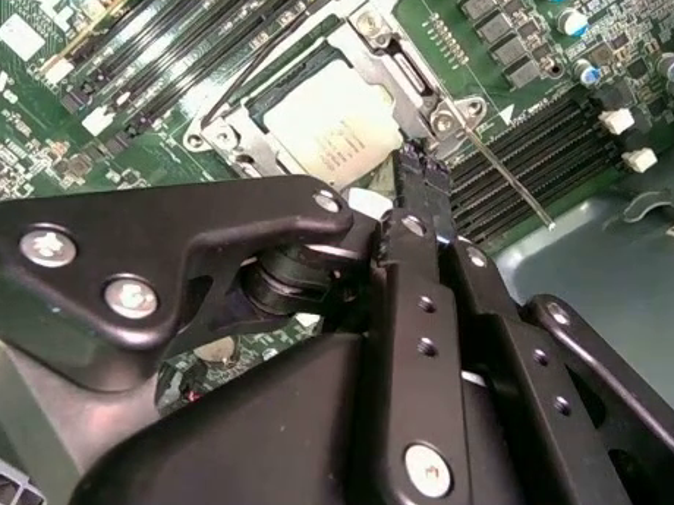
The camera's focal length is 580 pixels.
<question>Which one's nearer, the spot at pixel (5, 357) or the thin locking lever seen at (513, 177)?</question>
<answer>The spot at pixel (5, 357) is closer.</answer>
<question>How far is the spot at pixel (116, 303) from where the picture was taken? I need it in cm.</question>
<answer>Maybe 7 cm.</answer>
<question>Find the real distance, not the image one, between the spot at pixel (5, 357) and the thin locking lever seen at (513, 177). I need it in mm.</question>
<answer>Roughly 201 mm.</answer>
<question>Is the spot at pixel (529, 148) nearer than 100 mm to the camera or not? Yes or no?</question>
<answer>no</answer>
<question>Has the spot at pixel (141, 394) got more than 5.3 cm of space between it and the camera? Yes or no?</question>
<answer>yes</answer>
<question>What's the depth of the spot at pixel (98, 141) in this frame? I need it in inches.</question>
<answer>That's 9 in.</answer>
